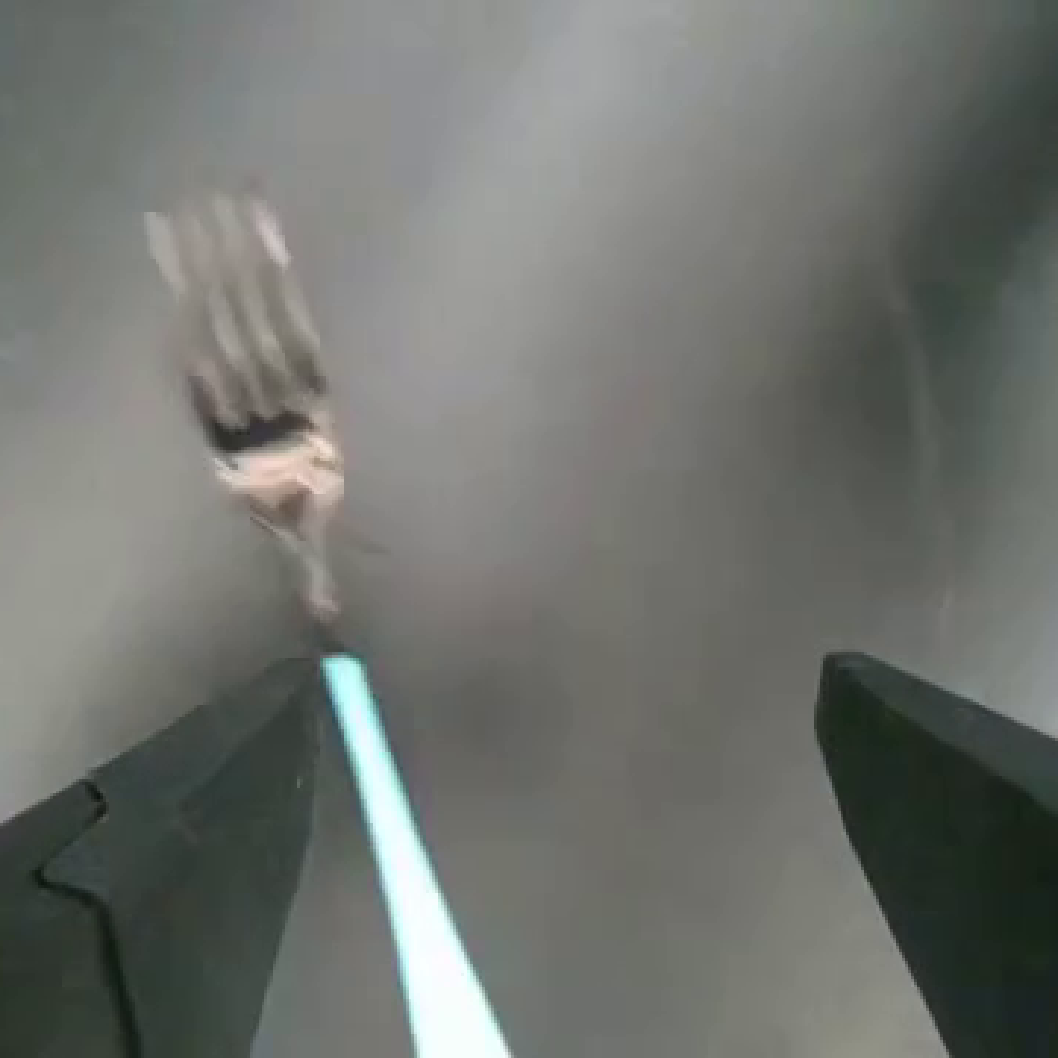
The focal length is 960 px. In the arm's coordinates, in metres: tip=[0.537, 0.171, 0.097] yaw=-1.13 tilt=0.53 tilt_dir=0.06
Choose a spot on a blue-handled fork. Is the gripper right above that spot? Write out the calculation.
Blue-handled fork: at (377, 777)
Where the gripper would land: (484, 693)
Gap right in the image ≈ -0.018 m
Gap up in the image ≈ -0.014 m
Image right, in the arm's axes = (cos(yaw), sin(yaw)) = (cos(-1.13), sin(-1.13)) = (0.427, -0.904)
Image up, in the arm's axes = (-sin(yaw), cos(yaw)) = (0.904, 0.427)
Move = gap right × image right + gap up × image up = -0.018 × (0.427, -0.904) + (-0.014) × (0.904, 0.427) = (-0.020, 0.010) m
New position = tip + move = (0.537, 0.171) + (-0.020, 0.010) = (0.517, 0.181) m
Distance to move = √((-0.020)² + 0.010²) = 0.022 m
Lined up (within 0.02 m)? 0.022 ≥ 0.02, so no
